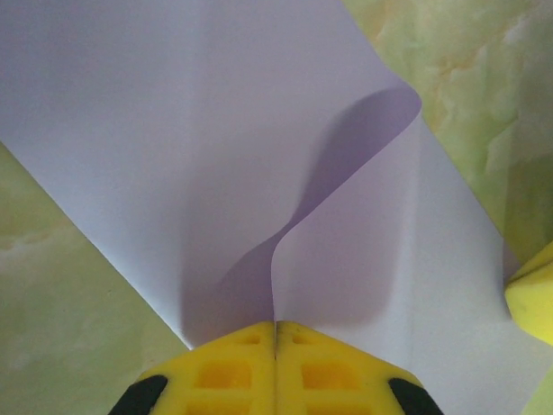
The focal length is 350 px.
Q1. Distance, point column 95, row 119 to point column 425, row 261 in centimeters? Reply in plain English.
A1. The distance separating point column 95, row 119 and point column 425, row 261 is roughly 10.4 centimeters.

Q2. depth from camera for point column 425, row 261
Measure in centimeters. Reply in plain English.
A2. From where the picture was taken, point column 425, row 261 is about 11.3 centimeters away.

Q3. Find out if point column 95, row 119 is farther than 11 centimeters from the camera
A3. no

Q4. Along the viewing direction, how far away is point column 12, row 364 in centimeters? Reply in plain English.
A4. From the lens, point column 12, row 364 is about 7.8 centimeters away.

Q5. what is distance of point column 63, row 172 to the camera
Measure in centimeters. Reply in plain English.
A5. In this image, the depth of point column 63, row 172 is roughly 8.3 centimeters.

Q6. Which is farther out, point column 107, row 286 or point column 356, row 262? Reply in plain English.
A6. Of point column 107, row 286 and point column 356, row 262, the one farther from the camera is point column 356, row 262.

